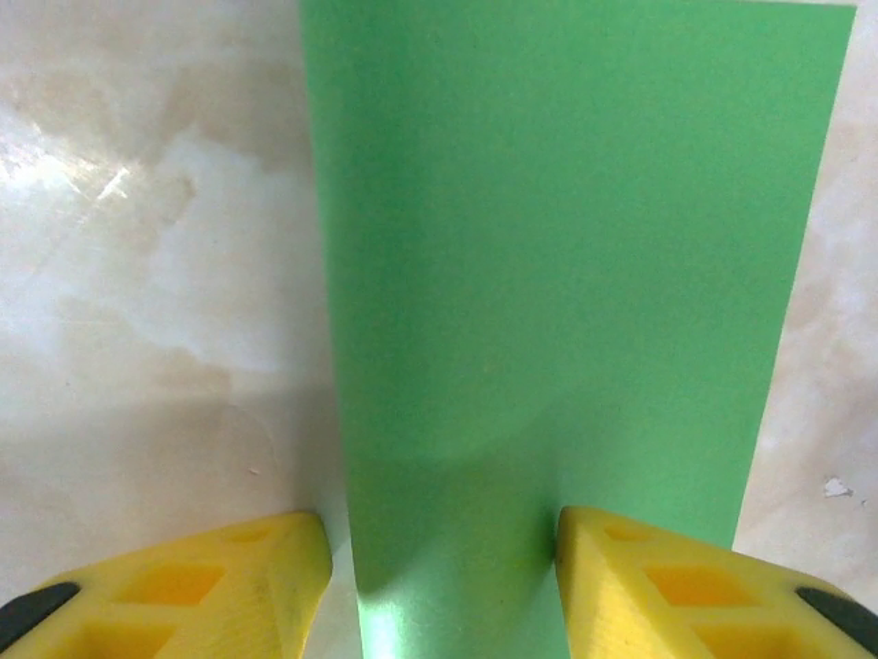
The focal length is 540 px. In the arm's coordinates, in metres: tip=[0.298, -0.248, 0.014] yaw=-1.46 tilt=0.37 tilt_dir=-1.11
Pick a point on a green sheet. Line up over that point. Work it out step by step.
Green sheet: pixel (565, 186)
Where the gripper would land: (434, 531)
Gap right in the picture ~ 0.019 m
Gap up in the picture ~ 0.057 m
Picture right, in the arm's axes = (cos(yaw), sin(yaw)) = (cos(-1.46), sin(-1.46)) = (0.111, -0.994)
Picture up, in the arm's axes = (-sin(yaw), cos(yaw)) = (0.994, 0.111)
Move = gap right * picture right + gap up * picture up = 0.019 * (0.111, -0.994) + 0.057 * (0.994, 0.111) = (0.059, -0.013) m
New position = tip + move = (0.298, -0.248) + (0.059, -0.013) = (0.357, -0.261) m
Distance to move = sqrt(0.059**2 + (-0.013)**2) = 0.060 m
Lined up before moving (within 0.02 m)? 0.060 >= 0.02, so no
